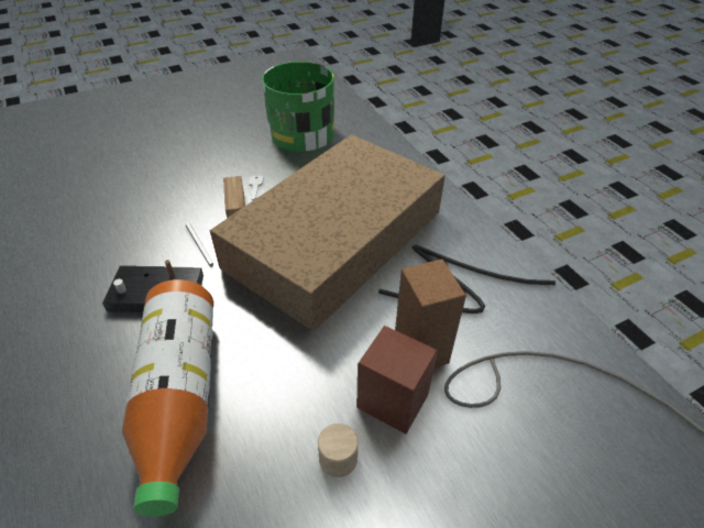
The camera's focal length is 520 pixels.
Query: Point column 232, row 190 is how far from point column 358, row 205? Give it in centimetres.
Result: 17.0 centimeters
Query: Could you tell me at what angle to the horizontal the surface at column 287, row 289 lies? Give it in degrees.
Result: 90°
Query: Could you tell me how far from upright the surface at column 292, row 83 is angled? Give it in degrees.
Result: 0°
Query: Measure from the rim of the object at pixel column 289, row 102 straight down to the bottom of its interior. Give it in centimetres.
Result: 8.7 centimeters
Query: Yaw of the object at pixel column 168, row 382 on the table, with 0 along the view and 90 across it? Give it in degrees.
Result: 8°
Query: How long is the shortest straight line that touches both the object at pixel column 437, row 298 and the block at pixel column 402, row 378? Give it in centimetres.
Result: 1.2 centimeters
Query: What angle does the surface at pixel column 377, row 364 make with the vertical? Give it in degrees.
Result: 89°
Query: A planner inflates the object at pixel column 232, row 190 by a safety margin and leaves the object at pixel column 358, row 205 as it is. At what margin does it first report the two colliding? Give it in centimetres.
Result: 2.8 centimeters
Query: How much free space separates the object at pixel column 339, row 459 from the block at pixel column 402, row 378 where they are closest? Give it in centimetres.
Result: 3.2 centimeters
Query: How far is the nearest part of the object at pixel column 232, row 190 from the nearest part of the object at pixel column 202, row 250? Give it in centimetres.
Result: 3.8 centimeters
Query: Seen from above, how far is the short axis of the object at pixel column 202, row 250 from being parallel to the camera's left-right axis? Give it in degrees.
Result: 32°
